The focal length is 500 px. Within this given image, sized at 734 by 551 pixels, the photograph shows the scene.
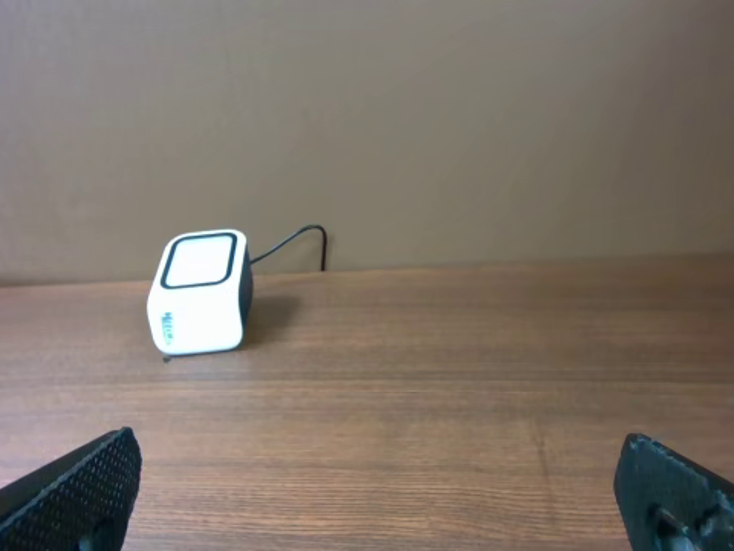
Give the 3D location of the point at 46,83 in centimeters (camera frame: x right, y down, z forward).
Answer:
(-37.6, -22.6, 58.4)

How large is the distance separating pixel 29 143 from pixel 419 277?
20.14 inches

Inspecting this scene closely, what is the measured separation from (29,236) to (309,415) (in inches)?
20.61

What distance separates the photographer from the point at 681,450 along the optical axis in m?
0.329

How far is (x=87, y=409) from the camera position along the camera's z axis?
0.432 meters

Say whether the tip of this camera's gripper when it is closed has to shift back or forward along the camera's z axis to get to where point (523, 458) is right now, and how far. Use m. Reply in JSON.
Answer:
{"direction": "forward", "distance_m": 0.242}

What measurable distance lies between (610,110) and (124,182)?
23.09 inches

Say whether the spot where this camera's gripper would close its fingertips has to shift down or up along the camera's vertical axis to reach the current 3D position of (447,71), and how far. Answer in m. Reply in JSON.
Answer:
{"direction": "up", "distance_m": 0.257}

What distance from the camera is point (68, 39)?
561 mm

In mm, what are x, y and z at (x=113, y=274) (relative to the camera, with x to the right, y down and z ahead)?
(-350, -1, 691)

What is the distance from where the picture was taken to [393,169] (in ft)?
1.933

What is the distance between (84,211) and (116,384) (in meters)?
0.299

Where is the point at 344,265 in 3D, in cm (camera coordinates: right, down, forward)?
(-2.8, -1.3, 65.2)

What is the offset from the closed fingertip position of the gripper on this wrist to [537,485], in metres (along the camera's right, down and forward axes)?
(0.108, 0.101, 0.221)

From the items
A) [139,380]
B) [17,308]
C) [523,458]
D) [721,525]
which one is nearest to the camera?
[721,525]

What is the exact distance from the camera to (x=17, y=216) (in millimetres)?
666

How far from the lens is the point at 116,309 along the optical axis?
0.604 m

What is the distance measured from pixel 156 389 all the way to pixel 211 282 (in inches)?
4.33

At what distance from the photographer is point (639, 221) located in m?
0.589

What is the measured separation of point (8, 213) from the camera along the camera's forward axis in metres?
0.665

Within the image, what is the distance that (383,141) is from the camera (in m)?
0.577

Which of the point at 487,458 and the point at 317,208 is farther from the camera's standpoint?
the point at 317,208

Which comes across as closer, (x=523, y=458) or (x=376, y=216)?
(x=523, y=458)

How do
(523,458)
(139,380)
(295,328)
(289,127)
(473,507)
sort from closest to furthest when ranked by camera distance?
(473,507) → (523,458) → (139,380) → (295,328) → (289,127)

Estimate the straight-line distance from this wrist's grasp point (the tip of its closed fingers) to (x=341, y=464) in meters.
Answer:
0.272

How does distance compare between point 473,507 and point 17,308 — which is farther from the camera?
point 17,308

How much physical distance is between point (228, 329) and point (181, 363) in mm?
56
